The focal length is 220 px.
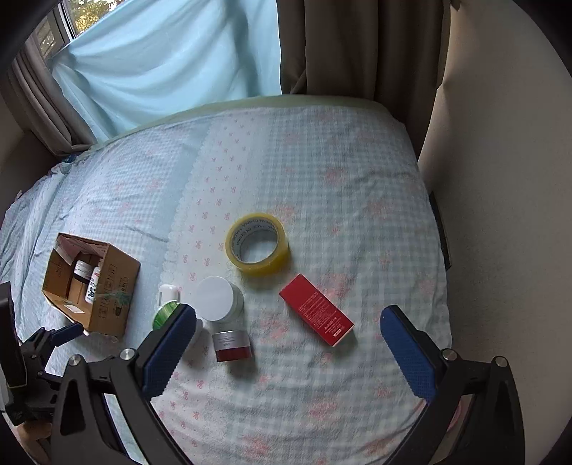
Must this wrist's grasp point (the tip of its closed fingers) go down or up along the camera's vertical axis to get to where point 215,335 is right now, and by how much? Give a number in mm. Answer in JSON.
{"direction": "down", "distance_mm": 88}

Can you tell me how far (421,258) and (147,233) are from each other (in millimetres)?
540

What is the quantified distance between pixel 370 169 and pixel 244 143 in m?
0.291

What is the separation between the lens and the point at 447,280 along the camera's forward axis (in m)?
0.451

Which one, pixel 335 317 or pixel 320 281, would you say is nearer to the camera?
pixel 335 317

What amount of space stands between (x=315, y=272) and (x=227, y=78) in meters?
0.853

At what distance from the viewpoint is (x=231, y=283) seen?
12.23 inches

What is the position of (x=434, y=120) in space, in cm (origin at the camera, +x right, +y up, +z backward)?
(45.5, 38.0, -47.5)

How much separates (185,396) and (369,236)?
40.3cm

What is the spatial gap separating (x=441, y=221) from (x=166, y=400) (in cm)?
77.1

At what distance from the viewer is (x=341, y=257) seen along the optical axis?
0.329 metres

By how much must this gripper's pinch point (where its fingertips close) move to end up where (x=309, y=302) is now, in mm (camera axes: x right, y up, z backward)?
(29, -37, -145)

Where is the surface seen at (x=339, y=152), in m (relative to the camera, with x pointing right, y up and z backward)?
(0.110, 0.192, -0.422)

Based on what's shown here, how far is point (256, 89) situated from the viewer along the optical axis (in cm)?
73.9

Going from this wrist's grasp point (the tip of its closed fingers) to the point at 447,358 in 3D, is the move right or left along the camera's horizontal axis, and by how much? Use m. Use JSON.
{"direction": "right", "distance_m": 0.062}

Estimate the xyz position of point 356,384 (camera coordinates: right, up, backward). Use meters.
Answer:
(0.097, -0.194, -0.249)

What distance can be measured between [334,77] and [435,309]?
2.119ft

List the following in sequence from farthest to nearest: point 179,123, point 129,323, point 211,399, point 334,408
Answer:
1. point 179,123
2. point 129,323
3. point 211,399
4. point 334,408

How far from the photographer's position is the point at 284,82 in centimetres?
58.4

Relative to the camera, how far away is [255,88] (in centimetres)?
73.2

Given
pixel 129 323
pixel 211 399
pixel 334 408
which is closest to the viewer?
pixel 334 408

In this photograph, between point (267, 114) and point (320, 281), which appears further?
point (267, 114)

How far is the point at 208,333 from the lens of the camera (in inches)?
12.32

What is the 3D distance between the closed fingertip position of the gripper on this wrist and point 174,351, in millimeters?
71

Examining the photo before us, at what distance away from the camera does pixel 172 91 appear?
709mm

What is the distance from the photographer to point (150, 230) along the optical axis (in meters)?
0.410
